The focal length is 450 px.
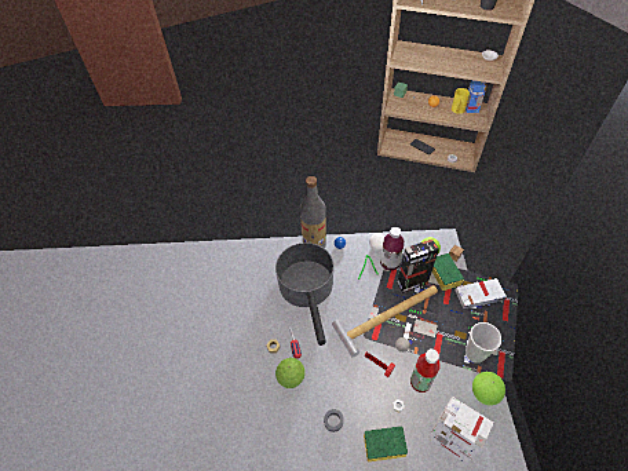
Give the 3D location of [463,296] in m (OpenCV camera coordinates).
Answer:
(0.446, 0.183, 1.303)

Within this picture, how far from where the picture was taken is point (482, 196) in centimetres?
246.4

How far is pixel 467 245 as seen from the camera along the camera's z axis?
2.259 meters

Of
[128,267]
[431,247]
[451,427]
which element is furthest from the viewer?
[128,267]

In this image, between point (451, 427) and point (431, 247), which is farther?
point (431, 247)

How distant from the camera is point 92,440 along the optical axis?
1.134 m

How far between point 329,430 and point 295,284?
1.415ft

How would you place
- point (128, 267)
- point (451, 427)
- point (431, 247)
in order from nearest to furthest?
point (451, 427) < point (431, 247) < point (128, 267)

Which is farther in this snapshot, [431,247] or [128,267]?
[128,267]

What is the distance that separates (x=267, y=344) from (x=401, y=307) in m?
0.392

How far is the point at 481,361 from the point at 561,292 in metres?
0.449

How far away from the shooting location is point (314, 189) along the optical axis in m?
1.239

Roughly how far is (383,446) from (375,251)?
590mm

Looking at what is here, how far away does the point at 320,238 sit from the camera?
1.386 meters

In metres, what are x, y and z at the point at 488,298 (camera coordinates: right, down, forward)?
(0.519, 0.187, 1.297)

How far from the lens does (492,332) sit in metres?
1.162

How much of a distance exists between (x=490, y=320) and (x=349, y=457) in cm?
55.3

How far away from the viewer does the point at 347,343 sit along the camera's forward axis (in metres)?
1.226

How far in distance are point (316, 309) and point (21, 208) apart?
6.768ft

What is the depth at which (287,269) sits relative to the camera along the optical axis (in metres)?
1.407

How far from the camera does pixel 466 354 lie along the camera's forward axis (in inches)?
47.86

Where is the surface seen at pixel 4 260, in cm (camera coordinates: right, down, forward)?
(-95.6, 7.8, 146.8)
